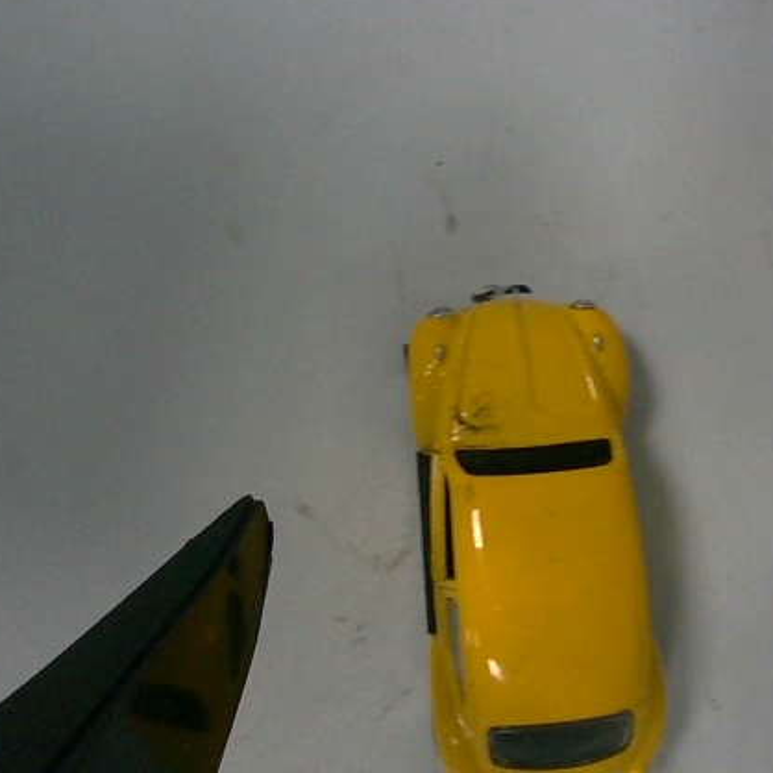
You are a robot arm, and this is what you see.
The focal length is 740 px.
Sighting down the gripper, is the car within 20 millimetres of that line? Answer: No
